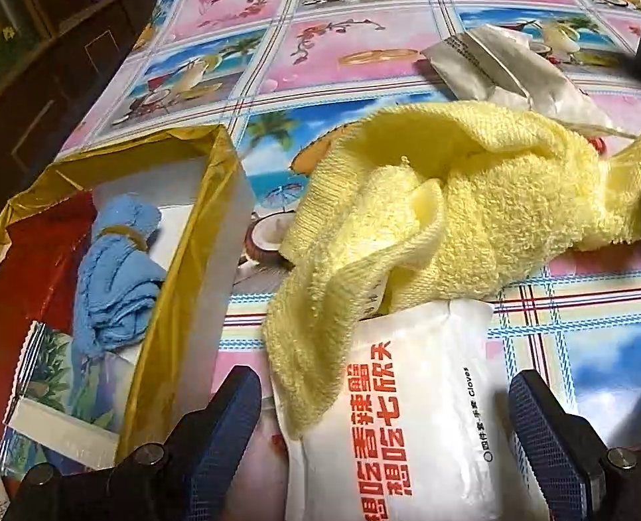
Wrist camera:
Q: Depth reading at the yellow towel at (456, 200)? I need it in centimeters.
A: 11.6 cm
Q: Pixel (245, 34) — depth? I need it in centimeters.
A: 32.9 cm
Q: How far does the camera sit from pixel (479, 153)? I need it in centimeters.
A: 11.2 cm
Q: Tell me the distance from the camera to the gold box at (177, 266). I need it in centimeters.
A: 11.9 cm
Q: Identify the one closer to the camera: pixel (475, 360) or pixel (106, 246).
A: pixel (475, 360)
